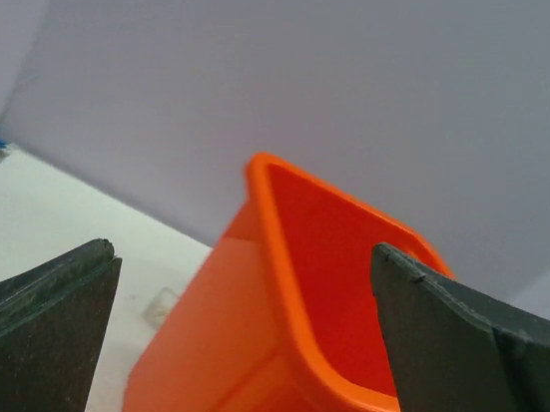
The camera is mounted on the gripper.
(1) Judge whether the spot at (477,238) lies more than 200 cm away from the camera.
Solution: No.
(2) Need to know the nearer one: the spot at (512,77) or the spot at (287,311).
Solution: The spot at (287,311).
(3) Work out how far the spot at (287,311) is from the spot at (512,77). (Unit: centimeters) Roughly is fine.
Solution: 71 cm.
